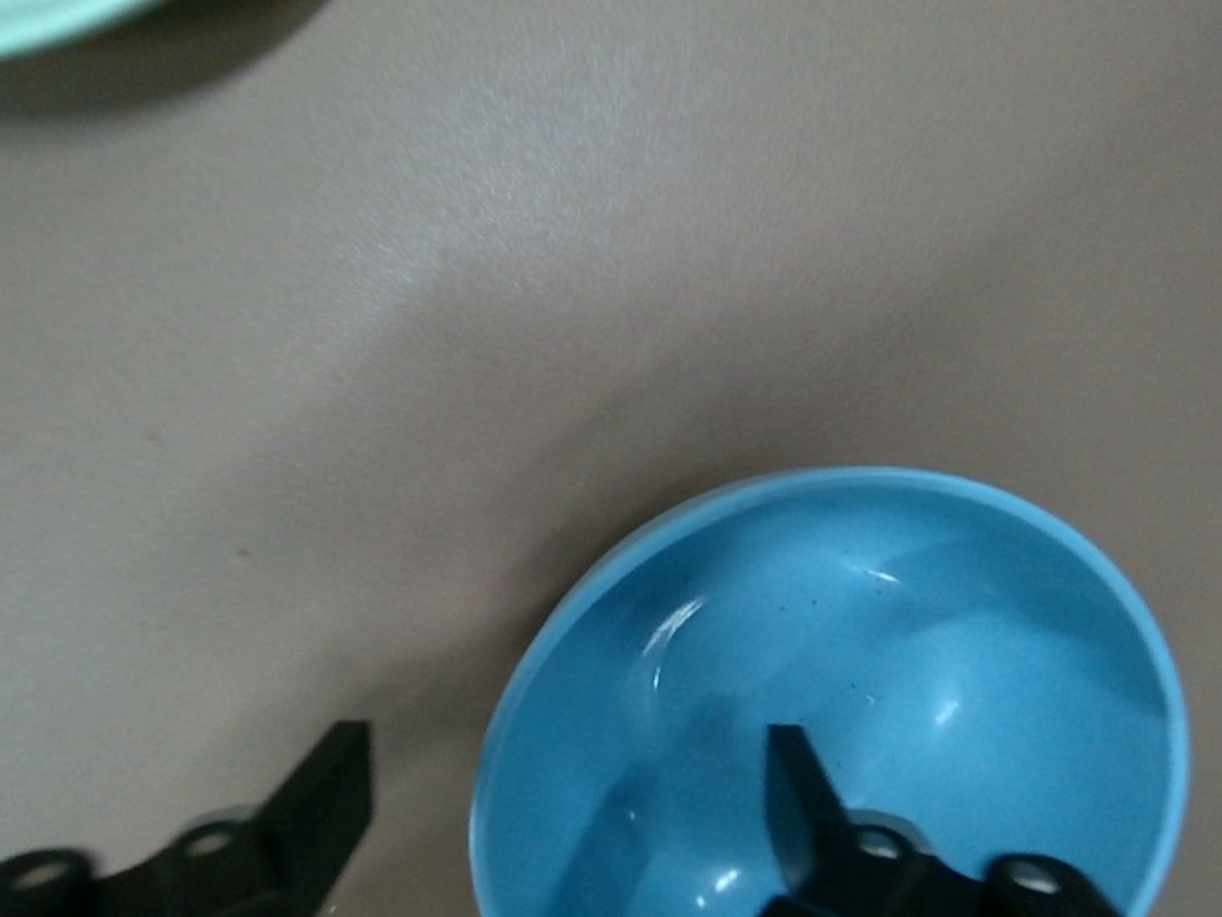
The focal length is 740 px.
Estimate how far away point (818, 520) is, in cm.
15.8
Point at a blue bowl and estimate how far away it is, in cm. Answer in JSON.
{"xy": [917, 669], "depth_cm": 17.3}
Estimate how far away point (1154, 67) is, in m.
0.157
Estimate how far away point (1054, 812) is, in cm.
16.2
